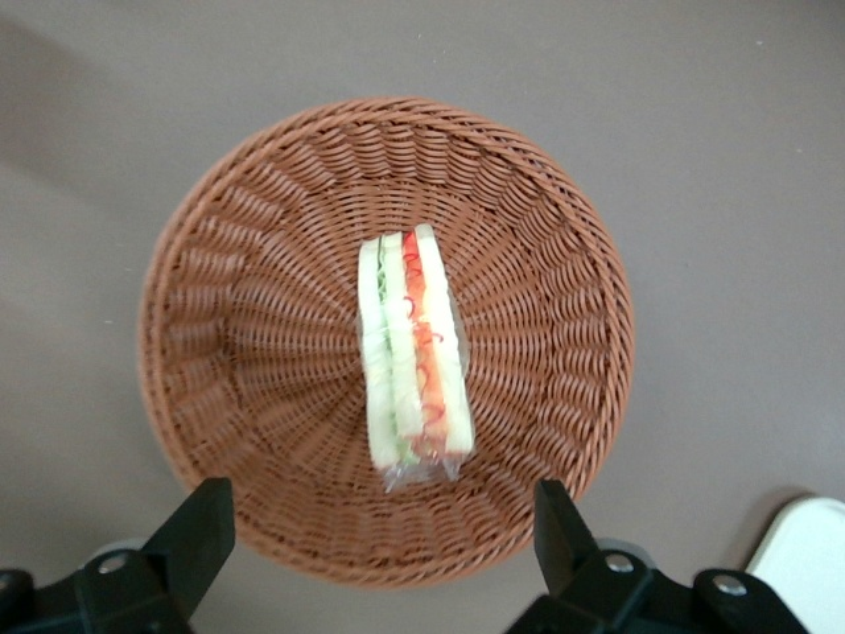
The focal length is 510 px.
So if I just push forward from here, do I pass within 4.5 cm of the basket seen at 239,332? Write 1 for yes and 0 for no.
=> 0
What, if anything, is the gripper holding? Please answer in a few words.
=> Nothing at all.
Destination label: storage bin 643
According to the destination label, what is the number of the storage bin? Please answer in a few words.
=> Storage bin 643
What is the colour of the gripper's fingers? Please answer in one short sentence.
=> The gripper's fingers are black.
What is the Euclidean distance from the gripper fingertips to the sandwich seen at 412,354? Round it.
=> 9 cm
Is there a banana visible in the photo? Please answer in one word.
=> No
